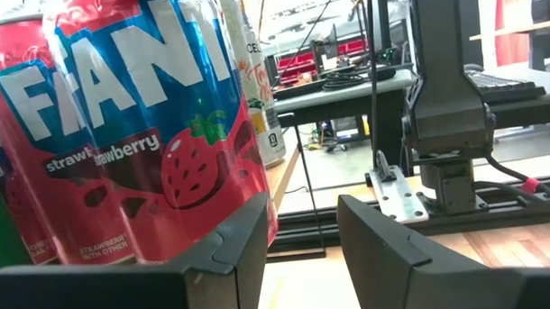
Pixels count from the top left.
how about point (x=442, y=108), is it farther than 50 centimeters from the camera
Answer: No
